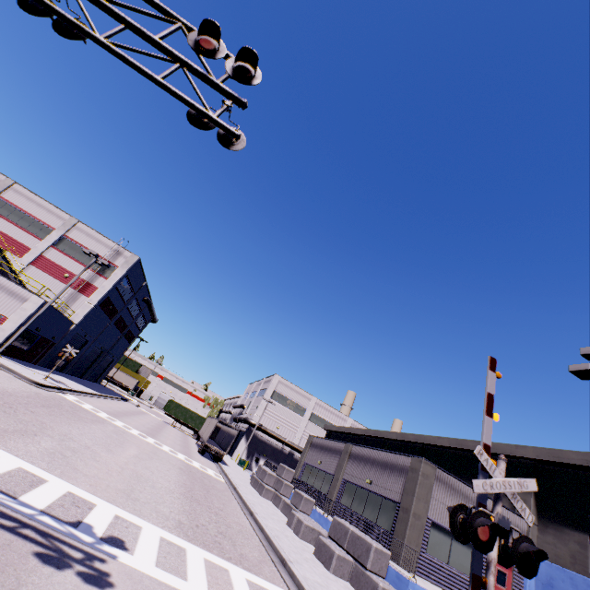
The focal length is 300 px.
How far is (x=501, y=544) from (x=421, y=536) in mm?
10829

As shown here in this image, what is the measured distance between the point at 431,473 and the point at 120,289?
3758 cm

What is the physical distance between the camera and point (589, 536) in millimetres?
15375

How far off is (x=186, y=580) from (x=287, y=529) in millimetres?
12410

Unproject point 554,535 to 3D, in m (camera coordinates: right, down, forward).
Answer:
(14.54, 13.46, 16.53)

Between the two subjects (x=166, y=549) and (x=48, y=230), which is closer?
(x=166, y=549)

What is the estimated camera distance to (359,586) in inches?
490

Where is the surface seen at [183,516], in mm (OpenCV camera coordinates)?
(-4104, 8191, 10898)

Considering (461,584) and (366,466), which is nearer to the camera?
(461,584)

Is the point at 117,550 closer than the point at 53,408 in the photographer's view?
Yes

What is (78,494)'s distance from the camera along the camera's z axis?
815 centimetres

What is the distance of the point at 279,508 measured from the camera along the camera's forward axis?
74.6ft

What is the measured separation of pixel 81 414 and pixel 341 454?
62.1ft

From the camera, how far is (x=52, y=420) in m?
13.9

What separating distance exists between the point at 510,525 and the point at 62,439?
50.2 feet

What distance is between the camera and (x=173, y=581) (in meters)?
6.58

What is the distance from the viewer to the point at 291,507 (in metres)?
21.1

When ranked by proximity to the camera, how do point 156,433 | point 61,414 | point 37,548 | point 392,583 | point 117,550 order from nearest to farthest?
point 37,548
point 117,550
point 392,583
point 61,414
point 156,433

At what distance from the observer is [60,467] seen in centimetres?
921

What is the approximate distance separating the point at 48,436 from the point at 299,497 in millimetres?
16321

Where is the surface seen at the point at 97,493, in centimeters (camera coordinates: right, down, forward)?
(-592, 595, 884)

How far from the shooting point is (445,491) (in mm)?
16438

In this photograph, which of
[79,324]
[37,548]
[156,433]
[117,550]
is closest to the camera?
[37,548]
